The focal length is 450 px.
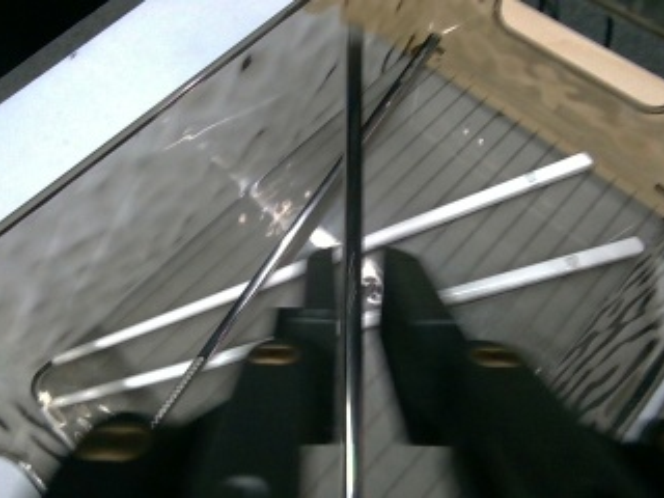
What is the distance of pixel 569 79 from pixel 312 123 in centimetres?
11.7

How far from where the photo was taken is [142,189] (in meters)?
0.158

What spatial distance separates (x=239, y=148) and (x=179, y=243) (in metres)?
0.050

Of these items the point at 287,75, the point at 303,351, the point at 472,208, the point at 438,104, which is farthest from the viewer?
the point at 438,104

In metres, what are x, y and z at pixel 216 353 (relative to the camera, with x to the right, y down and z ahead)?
(-0.047, 0.043, 0.182)

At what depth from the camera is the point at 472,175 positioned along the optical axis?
0.699 feet

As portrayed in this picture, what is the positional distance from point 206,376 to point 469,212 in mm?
132

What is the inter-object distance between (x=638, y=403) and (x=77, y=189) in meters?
0.152

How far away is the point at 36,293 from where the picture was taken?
0.496ft

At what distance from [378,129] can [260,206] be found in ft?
0.231

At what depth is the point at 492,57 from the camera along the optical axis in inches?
8.79

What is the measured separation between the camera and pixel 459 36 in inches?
9.03

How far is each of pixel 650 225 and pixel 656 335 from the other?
9.8cm

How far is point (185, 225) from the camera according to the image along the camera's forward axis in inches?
7.60

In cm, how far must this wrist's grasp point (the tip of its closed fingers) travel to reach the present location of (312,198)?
10.3

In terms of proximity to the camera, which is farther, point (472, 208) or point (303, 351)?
point (472, 208)

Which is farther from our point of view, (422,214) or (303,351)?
(422,214)

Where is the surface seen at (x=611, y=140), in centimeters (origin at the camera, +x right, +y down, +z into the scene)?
(12.5, -4.9, 20.7)

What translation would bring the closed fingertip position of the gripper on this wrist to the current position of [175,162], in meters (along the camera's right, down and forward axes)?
(-0.061, -0.038, 0.050)

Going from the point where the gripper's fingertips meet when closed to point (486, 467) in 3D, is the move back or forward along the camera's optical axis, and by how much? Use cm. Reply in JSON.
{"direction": "back", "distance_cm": 5.9}

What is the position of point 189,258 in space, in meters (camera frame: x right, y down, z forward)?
(-0.064, 0.004, 0.199)

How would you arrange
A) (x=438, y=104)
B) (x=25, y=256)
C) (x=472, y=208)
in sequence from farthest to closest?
(x=438, y=104) → (x=472, y=208) → (x=25, y=256)

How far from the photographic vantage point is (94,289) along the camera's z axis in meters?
0.174

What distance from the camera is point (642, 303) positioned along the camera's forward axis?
0.151 metres

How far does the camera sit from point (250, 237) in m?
0.203

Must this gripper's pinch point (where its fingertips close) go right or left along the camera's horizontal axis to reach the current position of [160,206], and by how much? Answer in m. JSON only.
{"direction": "left", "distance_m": 0.071}
